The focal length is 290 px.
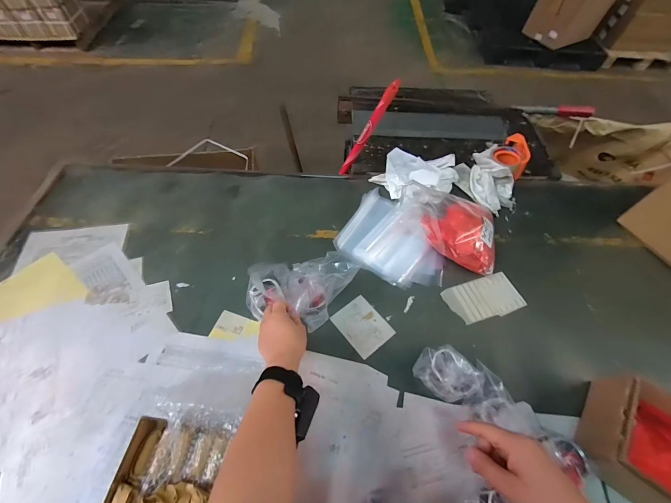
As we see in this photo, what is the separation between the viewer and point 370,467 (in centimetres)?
46.1

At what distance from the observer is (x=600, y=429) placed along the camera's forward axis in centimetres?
46.0

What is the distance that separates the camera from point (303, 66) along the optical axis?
7.782 feet

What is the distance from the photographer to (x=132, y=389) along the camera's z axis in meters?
0.509

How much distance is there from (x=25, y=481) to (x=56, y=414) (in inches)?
3.46

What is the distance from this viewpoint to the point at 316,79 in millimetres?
2284

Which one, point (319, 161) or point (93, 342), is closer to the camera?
point (93, 342)

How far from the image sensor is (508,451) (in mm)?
331

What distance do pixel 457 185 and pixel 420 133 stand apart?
26.1 cm

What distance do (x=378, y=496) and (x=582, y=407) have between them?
38.5 centimetres

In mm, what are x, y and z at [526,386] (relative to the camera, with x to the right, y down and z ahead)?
(352, 248, 541)

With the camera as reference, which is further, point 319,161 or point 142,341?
point 319,161

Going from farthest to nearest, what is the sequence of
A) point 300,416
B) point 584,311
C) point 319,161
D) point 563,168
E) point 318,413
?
point 319,161, point 563,168, point 584,311, point 318,413, point 300,416

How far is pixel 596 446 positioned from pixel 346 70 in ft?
8.254

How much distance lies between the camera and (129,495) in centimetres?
36.8

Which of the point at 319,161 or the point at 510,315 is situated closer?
the point at 510,315

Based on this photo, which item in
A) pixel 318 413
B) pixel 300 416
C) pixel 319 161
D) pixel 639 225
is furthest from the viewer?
pixel 319 161

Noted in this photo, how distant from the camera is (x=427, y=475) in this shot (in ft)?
1.498

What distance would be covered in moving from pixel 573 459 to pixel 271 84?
8.724 feet

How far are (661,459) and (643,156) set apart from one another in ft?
4.279

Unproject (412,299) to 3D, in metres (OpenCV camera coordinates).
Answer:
(0.160, 0.100, 0.616)

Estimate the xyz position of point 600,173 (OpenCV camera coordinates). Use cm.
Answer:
(118.9, -34.9, 132.2)

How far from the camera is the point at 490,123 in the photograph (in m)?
0.881
